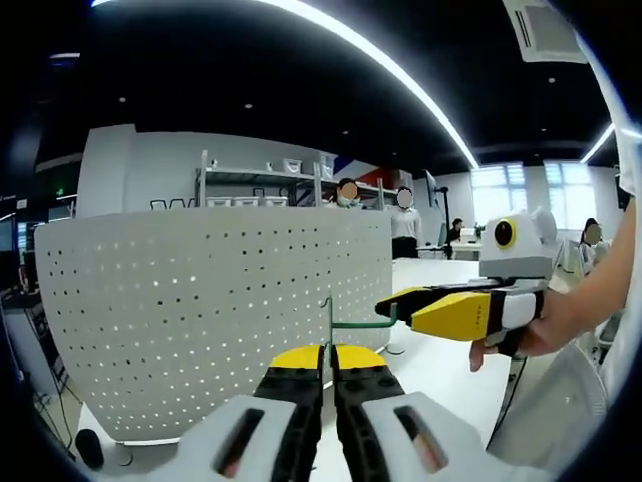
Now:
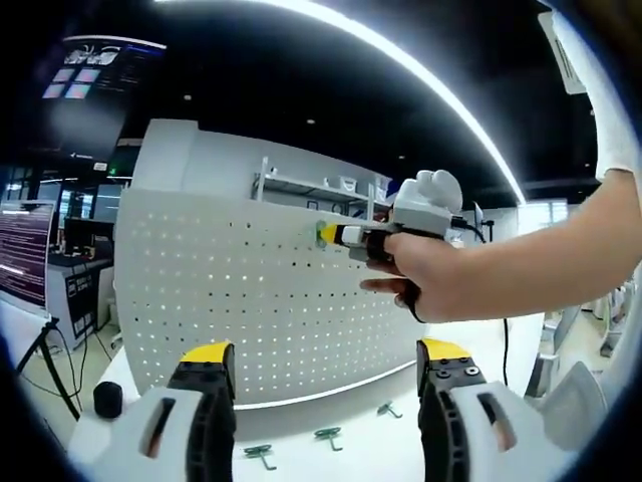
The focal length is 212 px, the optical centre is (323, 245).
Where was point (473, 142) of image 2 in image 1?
[421, 111]
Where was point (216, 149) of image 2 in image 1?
[155, 149]
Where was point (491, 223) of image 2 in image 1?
[445, 189]
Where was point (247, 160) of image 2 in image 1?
[187, 155]
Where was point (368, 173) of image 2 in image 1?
[312, 151]
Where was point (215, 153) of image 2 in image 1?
[155, 153]
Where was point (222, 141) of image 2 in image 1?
[161, 139]
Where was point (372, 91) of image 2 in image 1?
[312, 69]
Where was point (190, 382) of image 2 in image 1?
on the gripper
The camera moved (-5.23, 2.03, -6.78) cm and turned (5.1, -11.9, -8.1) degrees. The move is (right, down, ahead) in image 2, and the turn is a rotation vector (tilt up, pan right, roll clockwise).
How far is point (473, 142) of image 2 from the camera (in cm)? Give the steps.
Match in image 1: (421, 111)
Lens distortion: too large to triangulate
Depth ≈ 238.1 cm
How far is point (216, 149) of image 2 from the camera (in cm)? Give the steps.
Match in image 1: (155, 149)
Lens distortion: too large to triangulate
Depth ≈ 242.6 cm
